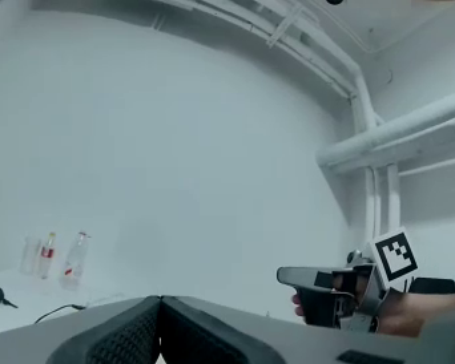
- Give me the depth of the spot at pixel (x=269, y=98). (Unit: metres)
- 1.74 m.
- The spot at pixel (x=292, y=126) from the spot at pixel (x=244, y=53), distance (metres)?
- 0.78 m.
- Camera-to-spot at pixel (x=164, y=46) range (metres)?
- 1.37 m.
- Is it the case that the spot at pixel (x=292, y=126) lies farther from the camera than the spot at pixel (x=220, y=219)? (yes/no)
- Yes.
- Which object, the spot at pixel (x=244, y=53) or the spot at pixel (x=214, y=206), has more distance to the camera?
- The spot at pixel (x=244, y=53).
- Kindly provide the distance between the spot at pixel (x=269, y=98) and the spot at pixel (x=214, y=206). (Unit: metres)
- 1.08 m.
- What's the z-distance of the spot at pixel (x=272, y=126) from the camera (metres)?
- 1.66 m.
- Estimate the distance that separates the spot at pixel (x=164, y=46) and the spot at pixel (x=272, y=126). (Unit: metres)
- 1.04 m.
